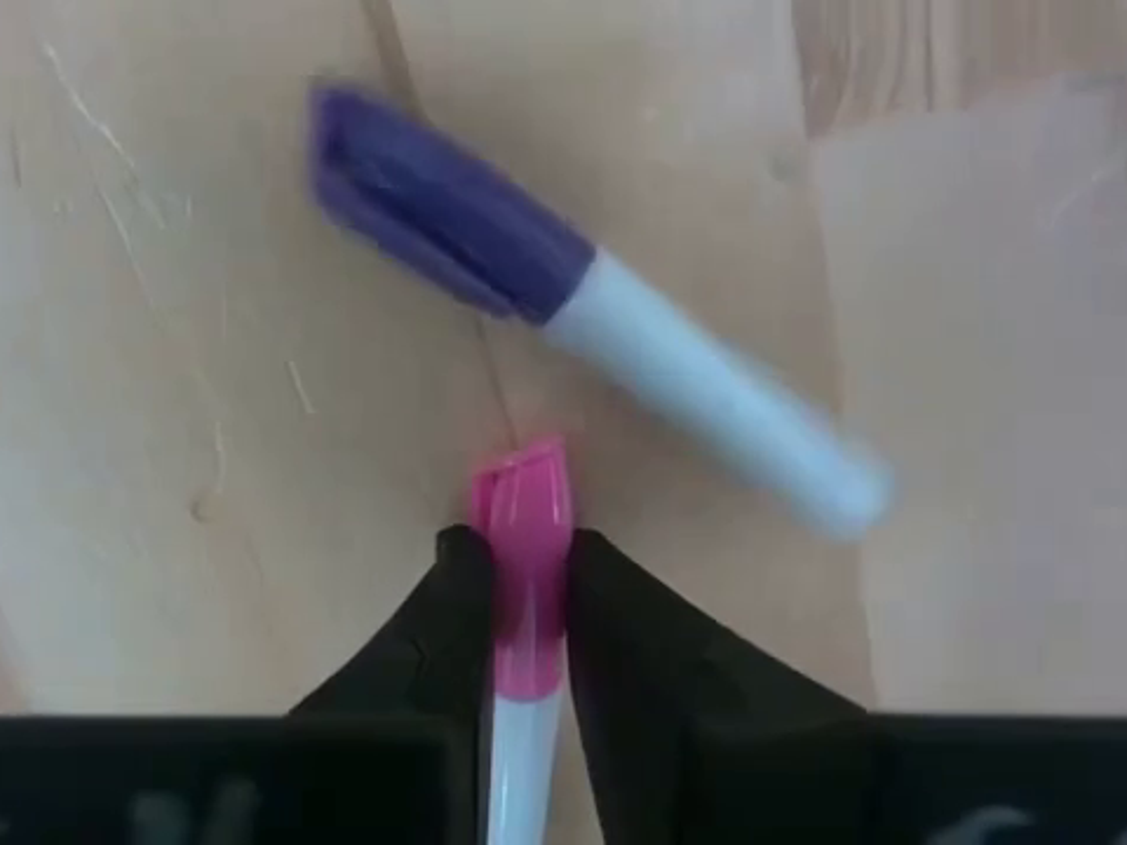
<question>For a two-finger grasp, how wide is the purple marker near (x=402, y=186)? Answer in centimeters. Leave out the unit.</question>
<answer>1.3</answer>
<question>Need to know how long the purple marker near (x=402, y=186) is before moving on. Answer in centimeters. Leave out the unit.</question>
<answer>9.1</answer>
<question>How far is it from the pink marker near (x=524, y=501) over to the purple marker near (x=402, y=186)? Answer in centimeters. Leave out the unit.</question>
<answer>4.3</answer>
<question>Depth of the pink marker near (x=524, y=501) from the viewer? Answer in centimeters. Leave out the unit.</question>
<answer>10.0</answer>
